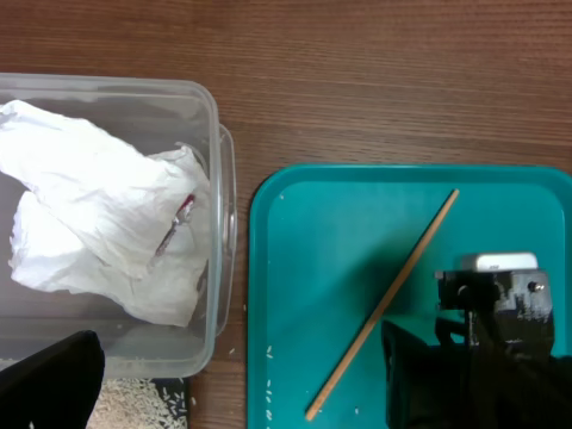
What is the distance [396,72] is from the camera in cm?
35.3

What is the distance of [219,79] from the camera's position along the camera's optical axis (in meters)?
0.347

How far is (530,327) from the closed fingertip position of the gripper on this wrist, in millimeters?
159

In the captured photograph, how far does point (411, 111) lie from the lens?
352mm

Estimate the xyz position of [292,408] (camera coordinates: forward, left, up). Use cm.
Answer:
(33.9, -0.6, -17.0)

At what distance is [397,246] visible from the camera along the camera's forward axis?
0.345 metres

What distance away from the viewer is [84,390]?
0.087 meters

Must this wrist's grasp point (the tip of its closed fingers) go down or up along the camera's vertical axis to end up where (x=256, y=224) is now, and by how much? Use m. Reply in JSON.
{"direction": "up", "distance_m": 0.025}

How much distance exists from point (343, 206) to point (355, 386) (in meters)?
0.160

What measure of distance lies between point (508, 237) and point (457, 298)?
0.553 feet

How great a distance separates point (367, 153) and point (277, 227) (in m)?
0.106

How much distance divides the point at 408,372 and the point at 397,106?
231 millimetres

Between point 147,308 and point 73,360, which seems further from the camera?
point 147,308

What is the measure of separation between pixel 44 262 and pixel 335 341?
0.251 m

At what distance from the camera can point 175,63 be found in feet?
1.137

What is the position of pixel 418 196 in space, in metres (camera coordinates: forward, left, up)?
(0.346, -0.120, 0.017)

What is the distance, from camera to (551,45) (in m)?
0.358

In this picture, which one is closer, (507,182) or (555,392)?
(555,392)

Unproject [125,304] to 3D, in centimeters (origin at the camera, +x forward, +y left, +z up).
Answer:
(32.4, 13.4, -7.5)

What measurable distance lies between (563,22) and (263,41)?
283 millimetres

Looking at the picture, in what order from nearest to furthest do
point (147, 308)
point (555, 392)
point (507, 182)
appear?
point (555, 392)
point (147, 308)
point (507, 182)

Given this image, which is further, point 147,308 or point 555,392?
point 147,308

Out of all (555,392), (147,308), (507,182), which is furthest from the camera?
(507,182)

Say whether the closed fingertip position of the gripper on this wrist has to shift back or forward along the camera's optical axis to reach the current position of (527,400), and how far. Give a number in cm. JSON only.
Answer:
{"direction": "back", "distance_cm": 2.1}

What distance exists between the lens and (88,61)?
34.5 cm

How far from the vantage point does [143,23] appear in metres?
0.346

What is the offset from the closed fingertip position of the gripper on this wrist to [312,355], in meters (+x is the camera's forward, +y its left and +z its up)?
(0.245, -0.024, -0.090)
